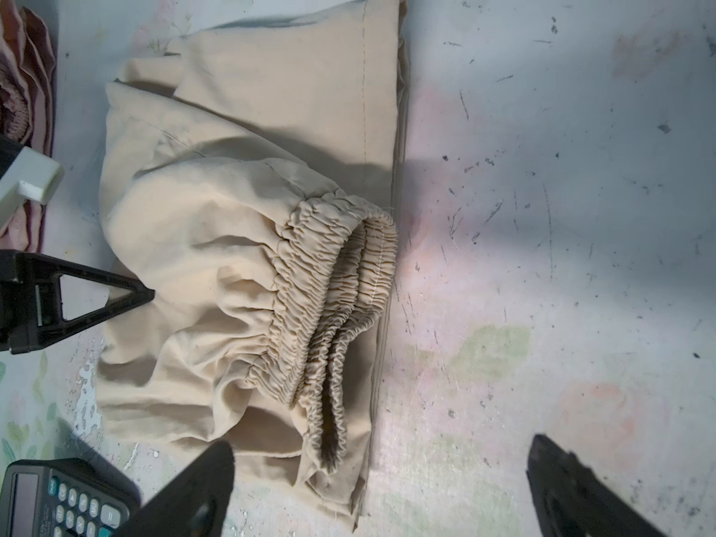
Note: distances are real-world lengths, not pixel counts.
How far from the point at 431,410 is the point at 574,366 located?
0.085m

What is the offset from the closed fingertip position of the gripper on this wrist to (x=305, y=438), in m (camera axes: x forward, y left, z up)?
(0.087, 0.035, -0.042)

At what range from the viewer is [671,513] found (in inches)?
5.39

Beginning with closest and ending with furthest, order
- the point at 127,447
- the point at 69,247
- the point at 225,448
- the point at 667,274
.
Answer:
the point at 225,448
the point at 667,274
the point at 127,447
the point at 69,247

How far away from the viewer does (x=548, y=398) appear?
0.161 metres

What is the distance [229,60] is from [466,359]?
26.1 cm

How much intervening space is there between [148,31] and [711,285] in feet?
1.533

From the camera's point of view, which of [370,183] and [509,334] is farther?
[370,183]

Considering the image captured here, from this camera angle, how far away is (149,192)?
0.213m

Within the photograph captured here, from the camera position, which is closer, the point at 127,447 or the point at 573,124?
the point at 573,124

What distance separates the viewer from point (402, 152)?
19.9 centimetres

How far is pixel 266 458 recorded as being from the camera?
0.679 feet

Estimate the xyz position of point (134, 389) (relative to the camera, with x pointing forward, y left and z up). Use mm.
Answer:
(245, 175, -89)

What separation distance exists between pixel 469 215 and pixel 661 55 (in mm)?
115

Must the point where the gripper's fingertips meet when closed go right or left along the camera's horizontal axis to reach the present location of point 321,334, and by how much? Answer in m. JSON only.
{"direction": "left", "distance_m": 0.024}

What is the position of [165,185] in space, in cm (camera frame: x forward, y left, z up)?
(20.5, 12.4, 5.0)

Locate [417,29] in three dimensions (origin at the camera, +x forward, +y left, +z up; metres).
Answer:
(0.198, -0.039, 0.145)

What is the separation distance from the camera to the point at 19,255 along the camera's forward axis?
20.8 cm

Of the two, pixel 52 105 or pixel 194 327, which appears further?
pixel 52 105

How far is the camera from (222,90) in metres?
0.239

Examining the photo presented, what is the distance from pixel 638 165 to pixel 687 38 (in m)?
0.059

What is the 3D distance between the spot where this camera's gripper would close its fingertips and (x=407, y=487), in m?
0.130

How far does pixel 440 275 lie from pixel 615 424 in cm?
11.6

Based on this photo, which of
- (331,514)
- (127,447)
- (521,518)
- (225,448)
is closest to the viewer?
(225,448)

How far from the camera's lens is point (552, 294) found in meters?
0.162

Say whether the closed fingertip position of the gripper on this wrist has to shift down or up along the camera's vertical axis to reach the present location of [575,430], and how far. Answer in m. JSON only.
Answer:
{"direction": "down", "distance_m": 0.029}

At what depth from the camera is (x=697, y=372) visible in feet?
0.445
